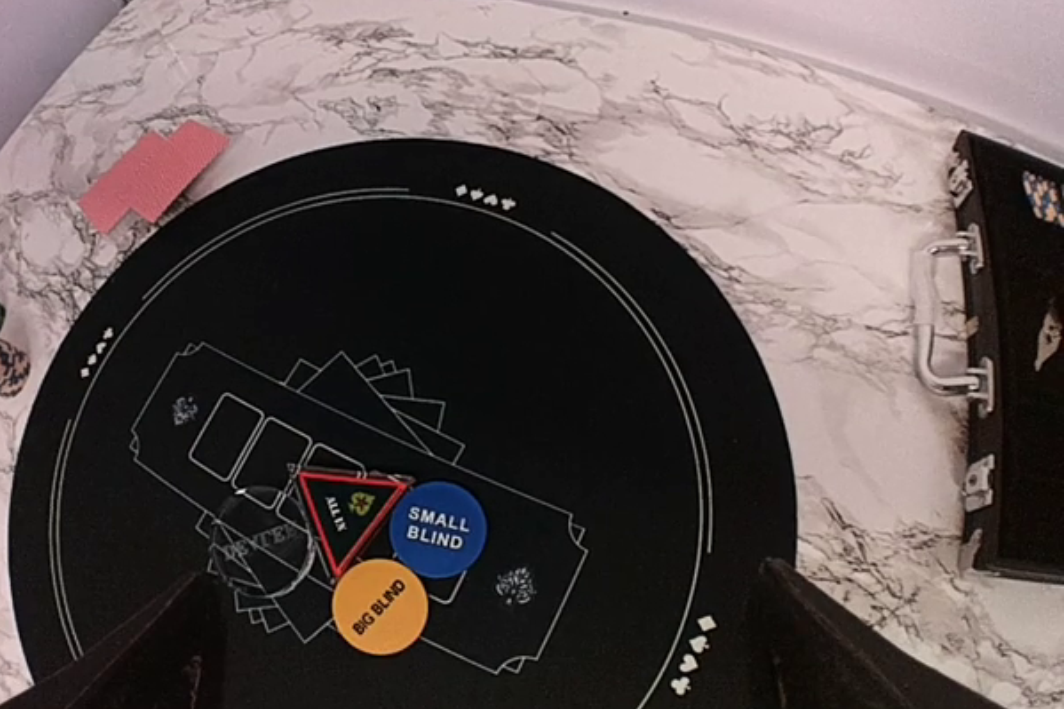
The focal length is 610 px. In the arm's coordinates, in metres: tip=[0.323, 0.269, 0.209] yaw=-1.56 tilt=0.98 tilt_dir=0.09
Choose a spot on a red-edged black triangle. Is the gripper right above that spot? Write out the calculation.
Red-edged black triangle: pixel (347, 503)
Going straight down, the gripper lands at: (535, 618)
Gap right in the image ≈ -0.094 m
Gap up in the image ≈ 0.059 m
Image right, in the arm's axes = (cos(yaw), sin(yaw)) = (cos(-1.56), sin(-1.56)) = (0.011, -1.000)
Image up, in the arm's axes = (-sin(yaw), cos(yaw)) = (1.000, 0.011)
Move = gap right · image right + gap up · image up = -0.094 · (0.011, -1.000) + 0.059 · (1.000, 0.011) = (0.058, 0.095) m
Target = tip + move = (0.323, 0.269) + (0.058, 0.095) = (0.381, 0.364) m
Length of the move = √(0.058² + 0.095²) = 0.111 m
Lined up (within 0.02 m)? 0.111 ≥ 0.02, so no
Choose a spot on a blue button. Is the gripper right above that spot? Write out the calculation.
Blue button: pixel (437, 525)
Going straight down, the gripper lands at: (535, 618)
Gap right in the image ≈ -0.046 m
Gap up in the image ≈ 0.048 m
Image right, in the arm's axes = (cos(yaw), sin(yaw)) = (cos(-1.56), sin(-1.56)) = (0.011, -1.000)
Image up, in the arm's axes = (-sin(yaw), cos(yaw)) = (1.000, 0.011)
Move = gap right · image right + gap up · image up = -0.046 · (0.011, -1.000) + 0.048 · (1.000, 0.011) = (0.047, 0.047) m
Target = tip + move = (0.323, 0.269) + (0.047, 0.047) = (0.370, 0.316) m
Length of the move = √(0.047² + 0.047²) = 0.066 m
Lined up (within 0.02 m)? 0.066 ≥ 0.02, so no
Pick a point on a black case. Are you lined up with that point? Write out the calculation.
Black case: pixel (1006, 192)
Going straight down, the gripper lands at: (535, 618)
Gap right in the image ≈ 0.338 m
Gap up in the image ≈ 0.210 m
Image right, in the arm's axes = (cos(yaw), sin(yaw)) = (cos(-1.56), sin(-1.56)) = (0.011, -1.000)
Image up, in the arm's axes = (-sin(yaw), cos(yaw)) = (1.000, 0.011)
Move = gap right · image right + gap up · image up = 0.338 · (0.011, -1.000) + 0.210 · (1.000, 0.011) = (0.214, -0.336) m
Target = tip + move = (0.323, 0.269) + (0.214, -0.336) = (0.537, -0.067) m
Length of the move = √(0.214² + (-0.336)²) = 0.398 m
Lined up (within 0.02 m)? 0.398 ≥ 0.02, so no
